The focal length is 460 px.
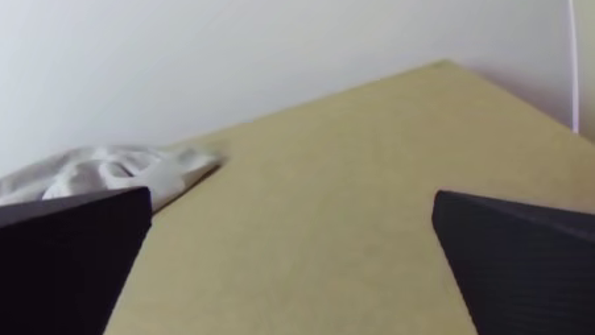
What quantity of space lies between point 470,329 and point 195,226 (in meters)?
0.245

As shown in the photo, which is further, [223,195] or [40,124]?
[40,124]

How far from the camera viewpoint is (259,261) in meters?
0.321

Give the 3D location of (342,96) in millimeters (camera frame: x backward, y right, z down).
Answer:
(-551, 55, -86)

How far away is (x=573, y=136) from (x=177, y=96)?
0.457 m

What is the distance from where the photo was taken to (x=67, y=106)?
1.803 ft

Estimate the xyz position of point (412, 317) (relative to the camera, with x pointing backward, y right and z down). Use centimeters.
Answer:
(-24.0, 6.3, 8.6)

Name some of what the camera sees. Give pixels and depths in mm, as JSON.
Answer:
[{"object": "shirt", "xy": [106, 170], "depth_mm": 478}]

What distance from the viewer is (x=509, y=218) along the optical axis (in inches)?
2.98

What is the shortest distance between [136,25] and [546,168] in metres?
0.479

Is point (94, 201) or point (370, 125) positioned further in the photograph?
point (370, 125)

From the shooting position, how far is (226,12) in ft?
1.741

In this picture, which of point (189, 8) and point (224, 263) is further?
point (189, 8)

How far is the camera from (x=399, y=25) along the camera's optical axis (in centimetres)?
57.2

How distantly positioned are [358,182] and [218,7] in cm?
29.7

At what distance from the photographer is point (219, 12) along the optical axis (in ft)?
1.737

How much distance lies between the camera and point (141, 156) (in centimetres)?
53.0

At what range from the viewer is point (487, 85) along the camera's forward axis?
1.499 feet
